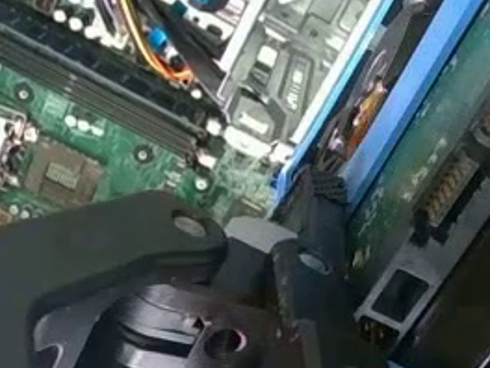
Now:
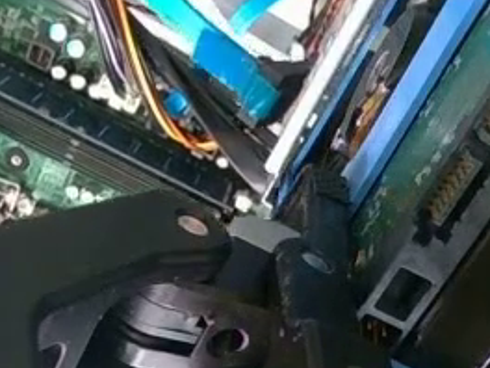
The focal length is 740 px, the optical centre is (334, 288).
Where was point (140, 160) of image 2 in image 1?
[127, 89]
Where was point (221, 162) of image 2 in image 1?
[196, 93]
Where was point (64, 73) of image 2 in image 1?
[64, 17]
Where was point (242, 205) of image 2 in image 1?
[213, 129]
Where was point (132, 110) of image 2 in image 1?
[121, 47]
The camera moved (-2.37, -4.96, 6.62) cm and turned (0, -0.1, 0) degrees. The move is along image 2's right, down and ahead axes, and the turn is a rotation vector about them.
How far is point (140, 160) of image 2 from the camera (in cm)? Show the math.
Match in image 1: (127, 89)
Lens distortion: small
Without the rotation = (127, 89) rotated by (0, 0.1, 0) degrees = (128, 89)
Disparity in y = 89 - 160 = -71 px
Pixels from centre = 89 - 288 = -199 px
Depth = (focal length · move down - pixels from centre · move ahead) / disparity = (740 · (-4.96) - (-199) · 6.62) / (-71) = (-3670.4 - (-1317.38)) / (-71) = -2353.02 / (-71) = 33.1 cm
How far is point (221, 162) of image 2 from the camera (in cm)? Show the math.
Match in image 1: (196, 93)
Lens distortion: small
Without the rotation = (196, 93) rotated by (0, 0.1, 0) degrees = (197, 93)
Disparity in y = 93 - 162 = -69 px
Pixels from centre = 93 - 288 = -195 px
Depth = (focal length · move down - pixels from centre · move ahead) / disparity = (740 · (-4.96) - (-195) · 6.62) / (-69) = (-3670.4 - (-1290.9)) / (-69) = -2379.5 / (-69) = 34.5 cm
